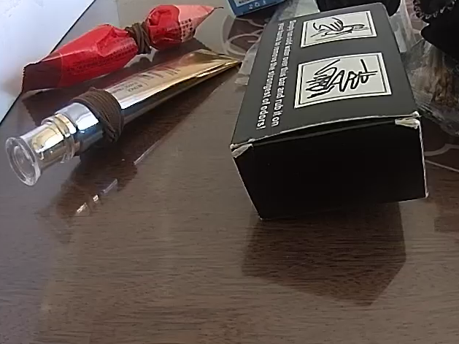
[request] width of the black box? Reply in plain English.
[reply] 2.2 in wide.
